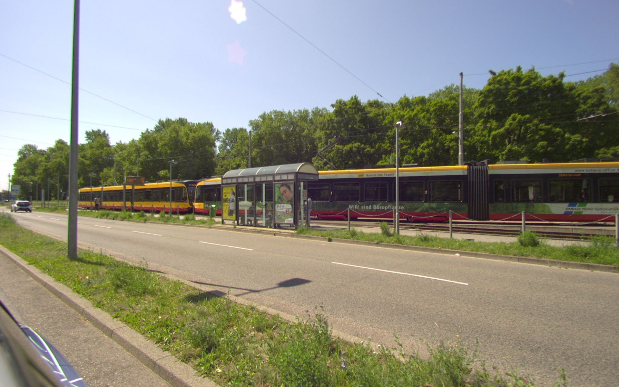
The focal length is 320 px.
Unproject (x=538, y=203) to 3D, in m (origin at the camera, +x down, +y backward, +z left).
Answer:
(0.57, -17.09, -12.42)

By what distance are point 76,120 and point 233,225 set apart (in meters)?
11.1

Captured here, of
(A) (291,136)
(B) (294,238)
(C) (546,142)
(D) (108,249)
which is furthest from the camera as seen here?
(A) (291,136)

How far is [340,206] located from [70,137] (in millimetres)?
16052

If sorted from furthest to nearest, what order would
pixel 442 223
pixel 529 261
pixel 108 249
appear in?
1. pixel 442 223
2. pixel 108 249
3. pixel 529 261

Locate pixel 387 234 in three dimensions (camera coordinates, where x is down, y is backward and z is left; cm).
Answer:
(147, -1143, -293)

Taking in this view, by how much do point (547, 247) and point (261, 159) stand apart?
7095cm

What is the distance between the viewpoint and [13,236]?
12292 mm

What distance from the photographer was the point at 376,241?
36.0 feet

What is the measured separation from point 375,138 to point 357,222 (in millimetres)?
25274

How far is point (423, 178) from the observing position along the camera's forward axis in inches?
749

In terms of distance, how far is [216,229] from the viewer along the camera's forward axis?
55.3ft

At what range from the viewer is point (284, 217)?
14.5m

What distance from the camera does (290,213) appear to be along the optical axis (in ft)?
46.8

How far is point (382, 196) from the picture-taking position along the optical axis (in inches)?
887

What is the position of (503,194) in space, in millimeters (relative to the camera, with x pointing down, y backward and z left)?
(104, -17559, -10824)

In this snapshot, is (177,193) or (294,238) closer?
(294,238)

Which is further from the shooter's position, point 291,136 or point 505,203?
point 291,136

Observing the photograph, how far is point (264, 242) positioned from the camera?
465 inches

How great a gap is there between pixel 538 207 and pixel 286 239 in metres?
13.9

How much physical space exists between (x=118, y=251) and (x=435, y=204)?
16.0 m

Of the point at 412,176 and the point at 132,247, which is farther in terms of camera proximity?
the point at 412,176

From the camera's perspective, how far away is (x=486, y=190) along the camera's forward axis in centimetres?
1777
